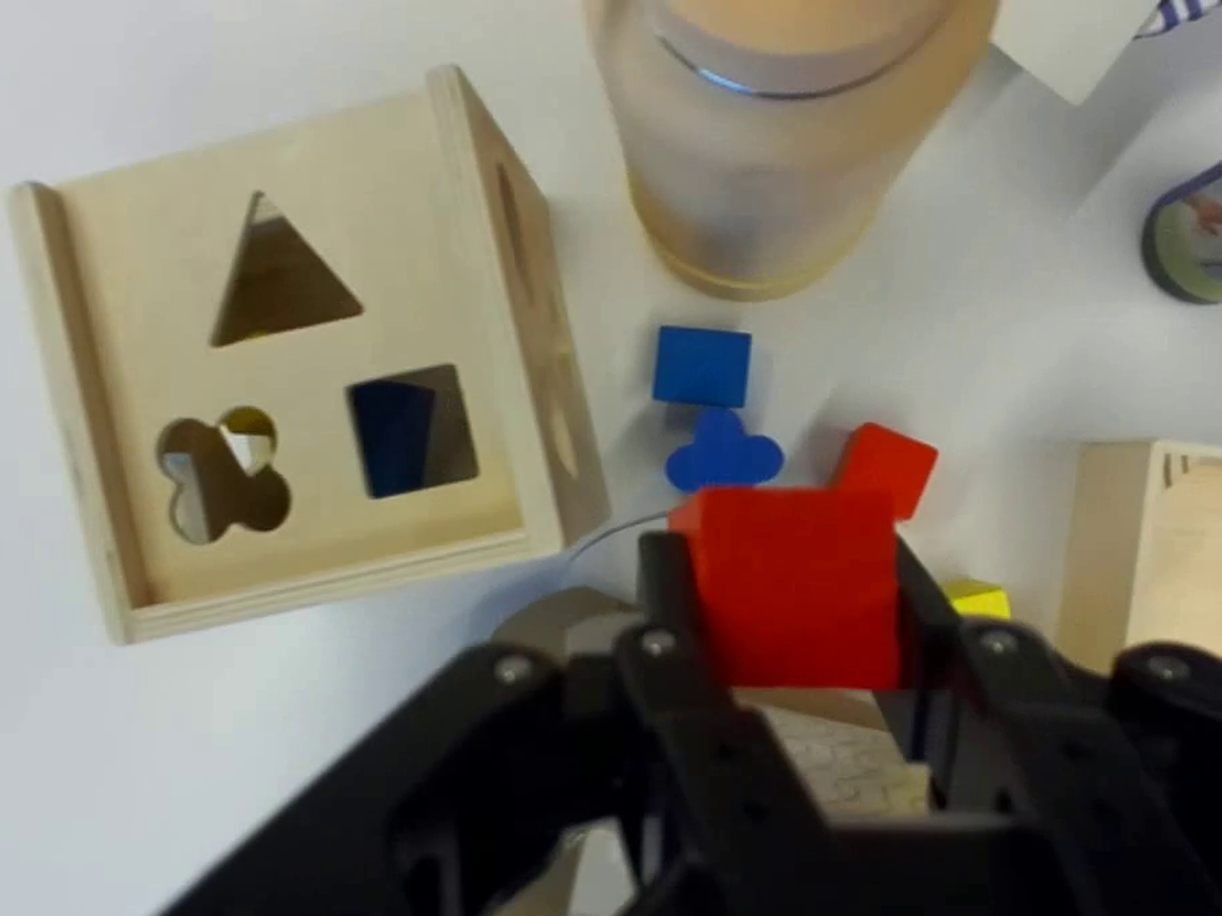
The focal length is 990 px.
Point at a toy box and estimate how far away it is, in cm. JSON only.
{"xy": [302, 379], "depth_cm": 29.2}
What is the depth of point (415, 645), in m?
0.426
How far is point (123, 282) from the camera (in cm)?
29.7
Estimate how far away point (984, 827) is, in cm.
9.6
